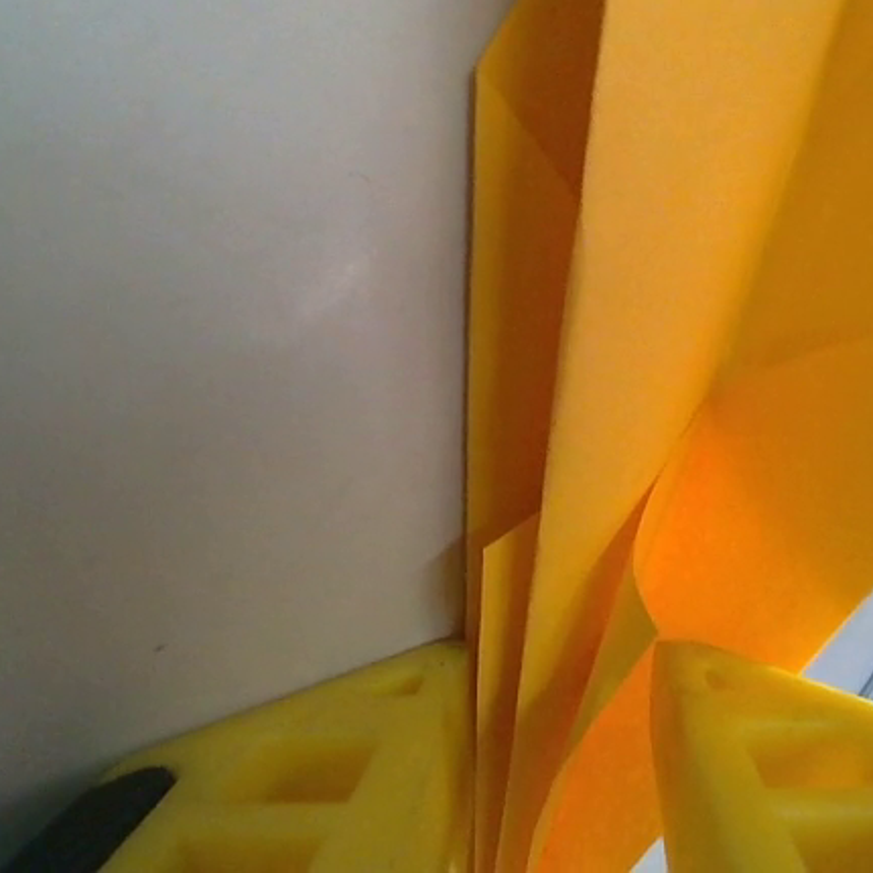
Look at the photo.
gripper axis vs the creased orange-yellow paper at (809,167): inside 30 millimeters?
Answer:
No
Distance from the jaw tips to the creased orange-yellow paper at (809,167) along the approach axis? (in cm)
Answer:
It's 1.6 centimeters.
